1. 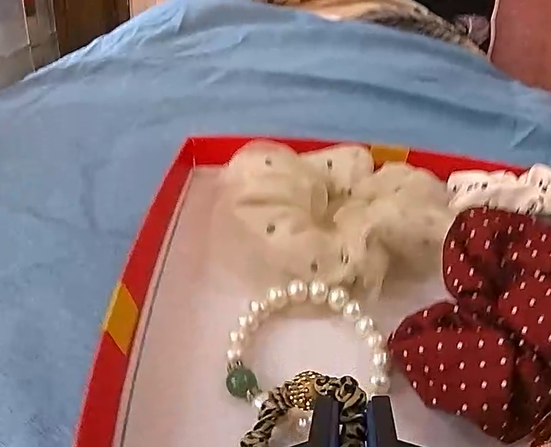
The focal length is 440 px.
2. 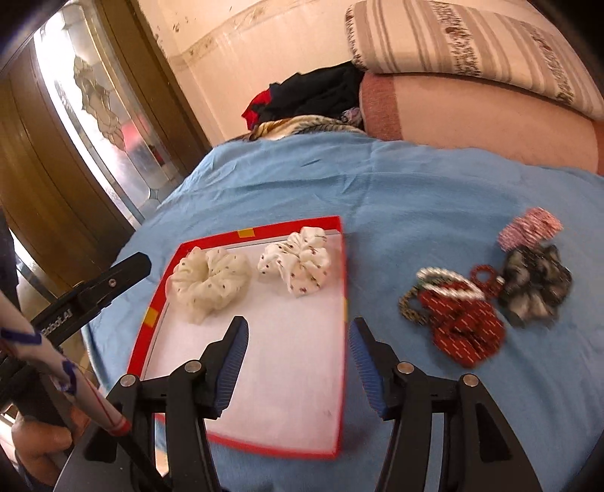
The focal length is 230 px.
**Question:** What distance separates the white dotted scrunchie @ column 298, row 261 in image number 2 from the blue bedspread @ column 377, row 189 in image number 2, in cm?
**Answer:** Somewhere around 19.3 centimetres.

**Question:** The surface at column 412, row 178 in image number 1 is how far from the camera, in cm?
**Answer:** Roughly 23.4 centimetres from the viewpoint.

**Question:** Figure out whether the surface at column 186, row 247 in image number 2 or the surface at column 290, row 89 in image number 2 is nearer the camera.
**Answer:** The surface at column 186, row 247 in image number 2 is the nearer one.

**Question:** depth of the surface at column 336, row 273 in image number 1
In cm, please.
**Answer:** 19.2 centimetres or so.

